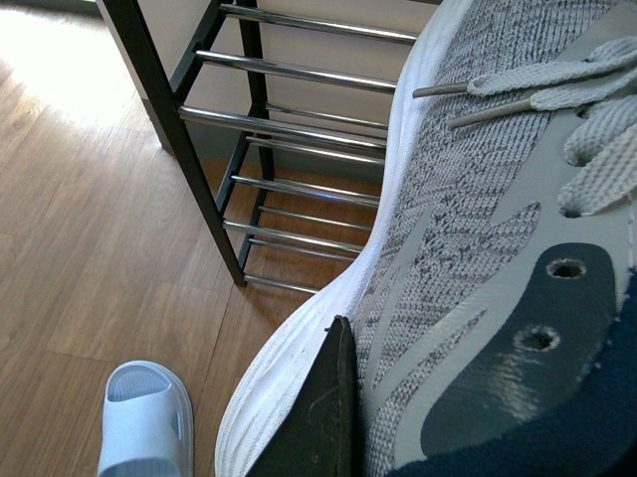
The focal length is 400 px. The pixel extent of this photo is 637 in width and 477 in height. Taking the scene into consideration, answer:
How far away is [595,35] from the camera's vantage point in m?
0.093

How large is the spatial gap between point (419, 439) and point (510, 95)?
3.27 inches

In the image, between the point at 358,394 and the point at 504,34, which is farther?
the point at 504,34

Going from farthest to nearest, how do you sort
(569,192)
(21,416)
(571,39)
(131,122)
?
(131,122) → (21,416) → (571,39) → (569,192)

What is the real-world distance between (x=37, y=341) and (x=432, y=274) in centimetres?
72.0

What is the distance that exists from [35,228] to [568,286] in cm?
84.1

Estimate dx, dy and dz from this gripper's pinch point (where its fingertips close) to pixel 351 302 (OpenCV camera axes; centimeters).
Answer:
(0.1, -0.4, 1.5)

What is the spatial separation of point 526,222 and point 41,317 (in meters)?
0.746

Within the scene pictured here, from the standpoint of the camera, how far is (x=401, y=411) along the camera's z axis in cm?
6.6

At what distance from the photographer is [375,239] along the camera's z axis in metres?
0.118

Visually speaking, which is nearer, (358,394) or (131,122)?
(358,394)

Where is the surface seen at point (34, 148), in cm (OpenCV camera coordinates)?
(-56.8, -19.1, 78.7)

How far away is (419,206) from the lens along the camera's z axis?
100 mm

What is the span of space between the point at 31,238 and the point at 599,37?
2.720 ft

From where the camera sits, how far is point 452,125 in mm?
106

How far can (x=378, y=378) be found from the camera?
0.073m

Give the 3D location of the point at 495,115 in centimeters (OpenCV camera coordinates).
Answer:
(4.3, -3.1, 9.6)

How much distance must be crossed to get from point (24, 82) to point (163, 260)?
1.868 ft

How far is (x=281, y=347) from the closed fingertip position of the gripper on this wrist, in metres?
0.031

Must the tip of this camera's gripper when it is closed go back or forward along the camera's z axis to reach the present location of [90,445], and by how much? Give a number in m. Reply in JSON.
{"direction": "forward", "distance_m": 0.450}

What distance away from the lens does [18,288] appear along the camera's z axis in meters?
0.649

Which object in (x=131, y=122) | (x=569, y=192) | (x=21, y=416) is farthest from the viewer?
(x=131, y=122)

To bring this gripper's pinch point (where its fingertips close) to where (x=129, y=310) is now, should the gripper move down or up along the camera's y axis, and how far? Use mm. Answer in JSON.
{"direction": "down", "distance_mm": 87}

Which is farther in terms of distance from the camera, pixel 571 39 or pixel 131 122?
pixel 131 122

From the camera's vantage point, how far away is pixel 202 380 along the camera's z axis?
23.44 inches

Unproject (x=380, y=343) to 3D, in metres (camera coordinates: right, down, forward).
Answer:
(0.013, 0.020, 0.079)

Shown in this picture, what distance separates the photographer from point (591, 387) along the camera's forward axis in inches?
2.09
